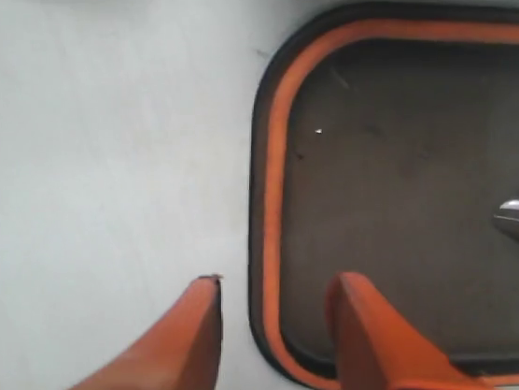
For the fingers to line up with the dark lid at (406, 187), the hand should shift 5 cm to the right.
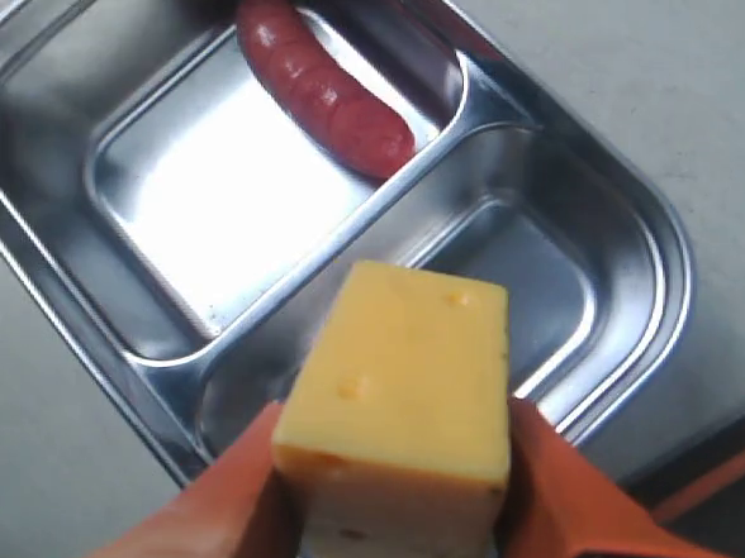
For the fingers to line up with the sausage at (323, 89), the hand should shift 3 cm to the left.
